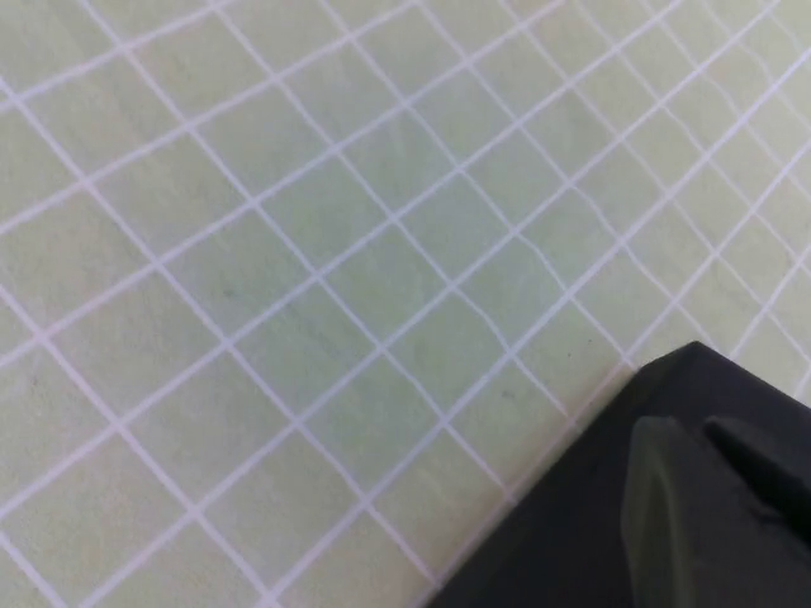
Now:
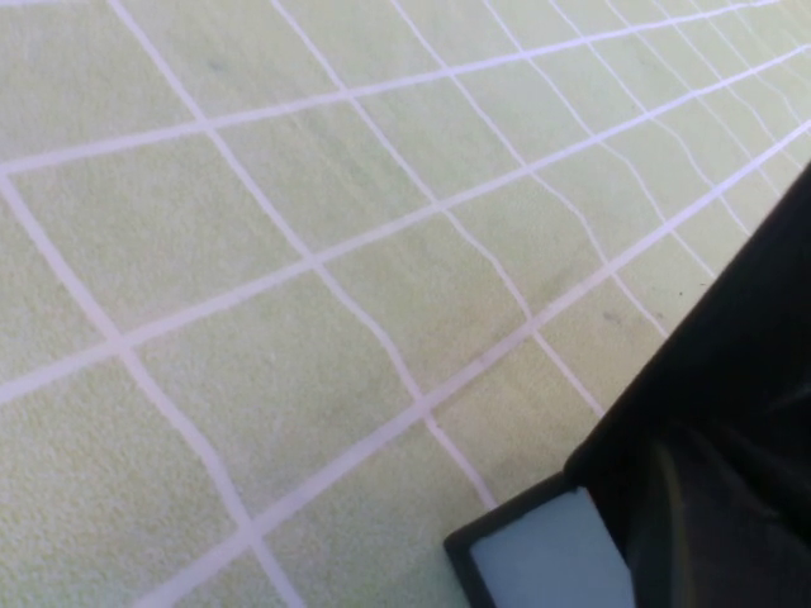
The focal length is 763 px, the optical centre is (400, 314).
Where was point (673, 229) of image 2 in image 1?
[572, 295]
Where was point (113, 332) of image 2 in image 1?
[191, 507]
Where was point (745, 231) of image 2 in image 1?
[642, 271]
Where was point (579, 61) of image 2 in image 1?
[507, 151]
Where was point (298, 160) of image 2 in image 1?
[284, 347]
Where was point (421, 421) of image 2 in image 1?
[366, 512]
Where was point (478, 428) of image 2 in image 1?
[403, 507]
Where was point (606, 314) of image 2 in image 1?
[504, 393]
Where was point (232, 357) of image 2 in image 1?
[254, 504]
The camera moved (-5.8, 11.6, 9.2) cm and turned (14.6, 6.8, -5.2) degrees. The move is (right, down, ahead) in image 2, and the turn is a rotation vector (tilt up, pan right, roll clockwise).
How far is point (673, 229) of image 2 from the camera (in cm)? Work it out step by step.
Same point in image 1: (572, 295)
Lens distortion: small
Corrected for the turn = (572, 295) rotated by (-14.6, -6.8, 5.2) degrees = (474, 503)
Shift in y = 503 - 229 = 274 px
Pixels from centre = 503 - 314 = 189 px
Depth = (focal length · move down - pixels from centre · move ahead) / shift = (763 · 11.6 - 189 · 9.2) / 274 = (8850.8 - 1738.8) / 274 = 7112 / 274 = 26.0 cm
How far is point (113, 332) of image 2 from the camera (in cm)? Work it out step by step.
Same point in image 1: (191, 507)
Lens distortion: small
Corrected for the turn = (191, 507) rotated by (-14.6, -6.8, 5.2) degrees = (32, 720)
Shift in y = 720 - 332 = 388 px
Pixels from centre = 720 - 314 = 406 px
Depth = (focal length · move down - pixels from centre · move ahead) / shift = (763 · 11.6 - 406 · 9.2) / 388 = (8850.8 - 3735.2) / 388 = 5115.6 / 388 = 13.2 cm
